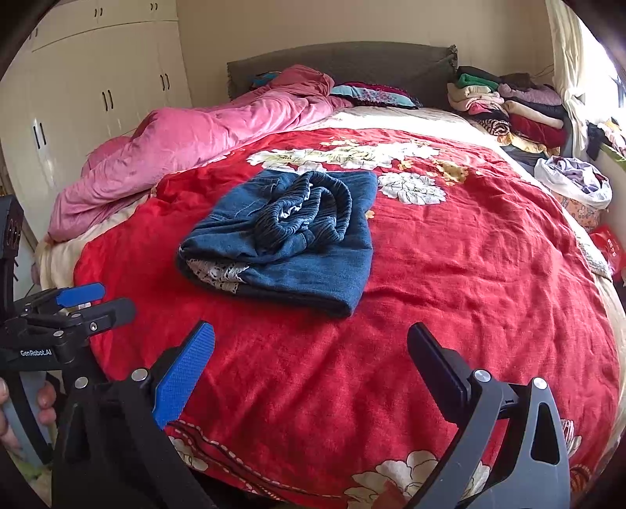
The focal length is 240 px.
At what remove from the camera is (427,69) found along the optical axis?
4.403 feet

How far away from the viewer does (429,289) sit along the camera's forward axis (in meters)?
0.191

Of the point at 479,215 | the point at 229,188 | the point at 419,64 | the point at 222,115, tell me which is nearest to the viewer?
the point at 479,215

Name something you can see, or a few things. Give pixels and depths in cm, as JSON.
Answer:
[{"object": "padded headboard", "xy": [391, 66], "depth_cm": 143.3}, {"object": "bed", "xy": [488, 282], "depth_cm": 18.9}, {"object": "pink quilt", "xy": [204, 144], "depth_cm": 57.2}]

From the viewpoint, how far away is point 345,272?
19.7 cm

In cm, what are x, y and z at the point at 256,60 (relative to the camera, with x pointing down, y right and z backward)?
(-194.1, -54.0, -172.4)

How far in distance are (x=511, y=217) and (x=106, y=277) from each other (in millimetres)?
598

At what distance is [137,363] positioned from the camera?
179mm

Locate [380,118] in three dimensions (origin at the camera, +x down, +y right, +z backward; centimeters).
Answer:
(-58.7, 29.6, -86.2)

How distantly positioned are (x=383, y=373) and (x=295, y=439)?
7.7 cm

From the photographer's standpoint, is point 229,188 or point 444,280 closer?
point 444,280

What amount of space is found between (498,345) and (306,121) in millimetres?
1052

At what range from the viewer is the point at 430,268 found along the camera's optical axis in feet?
0.687

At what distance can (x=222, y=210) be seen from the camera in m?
0.252

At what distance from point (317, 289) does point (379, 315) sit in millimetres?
55

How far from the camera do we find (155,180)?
20.23 inches

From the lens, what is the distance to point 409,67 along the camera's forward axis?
1.385 metres
